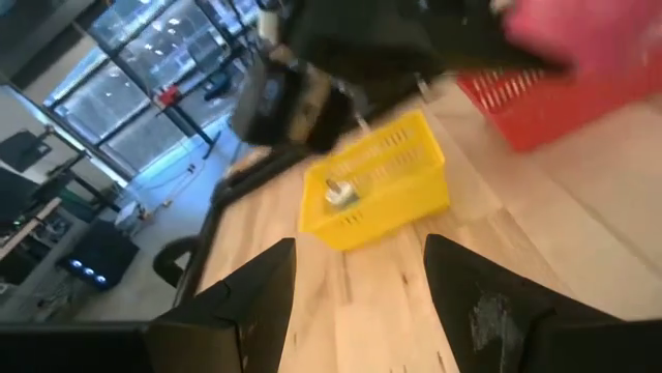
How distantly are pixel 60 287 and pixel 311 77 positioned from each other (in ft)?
13.253

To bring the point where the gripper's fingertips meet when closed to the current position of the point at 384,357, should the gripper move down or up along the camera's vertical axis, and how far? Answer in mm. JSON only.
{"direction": "down", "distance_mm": 107}

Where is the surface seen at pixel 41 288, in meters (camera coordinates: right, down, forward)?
(-2.529, 0.855, 2.879)

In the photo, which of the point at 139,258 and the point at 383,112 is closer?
the point at 383,112

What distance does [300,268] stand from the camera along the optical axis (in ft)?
1.257

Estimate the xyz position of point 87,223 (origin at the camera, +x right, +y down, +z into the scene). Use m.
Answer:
(-2.390, 0.324, 3.229)

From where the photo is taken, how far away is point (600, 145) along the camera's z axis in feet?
0.903

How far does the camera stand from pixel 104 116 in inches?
168.70

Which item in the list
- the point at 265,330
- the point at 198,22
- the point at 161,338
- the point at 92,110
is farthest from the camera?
the point at 92,110

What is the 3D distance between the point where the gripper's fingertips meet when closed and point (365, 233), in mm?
228

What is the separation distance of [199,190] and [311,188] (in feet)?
11.366

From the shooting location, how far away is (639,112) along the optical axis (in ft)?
0.907

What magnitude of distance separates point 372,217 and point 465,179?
0.337ft

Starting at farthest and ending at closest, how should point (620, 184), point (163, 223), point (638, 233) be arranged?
point (163, 223) → point (620, 184) → point (638, 233)

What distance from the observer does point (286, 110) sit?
135 millimetres

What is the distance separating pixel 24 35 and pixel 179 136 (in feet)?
6.145

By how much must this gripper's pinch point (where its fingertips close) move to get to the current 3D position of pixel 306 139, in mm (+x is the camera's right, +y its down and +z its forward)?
(-22, -42, 42)

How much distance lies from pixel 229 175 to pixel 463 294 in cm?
66.4

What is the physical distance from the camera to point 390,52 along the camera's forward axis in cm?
11.0

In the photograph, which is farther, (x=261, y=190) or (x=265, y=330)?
(x=261, y=190)

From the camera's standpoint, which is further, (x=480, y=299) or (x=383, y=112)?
(x=383, y=112)

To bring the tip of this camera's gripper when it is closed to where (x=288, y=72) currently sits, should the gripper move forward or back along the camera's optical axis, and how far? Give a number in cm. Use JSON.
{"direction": "forward", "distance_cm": 2.0}

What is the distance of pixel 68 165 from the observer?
3.677 meters

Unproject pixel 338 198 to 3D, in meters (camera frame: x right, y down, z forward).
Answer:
(0.006, 0.009, 0.371)

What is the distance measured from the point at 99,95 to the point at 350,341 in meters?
5.037

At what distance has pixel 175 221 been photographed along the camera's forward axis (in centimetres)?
330.8

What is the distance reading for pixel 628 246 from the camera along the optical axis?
212 millimetres
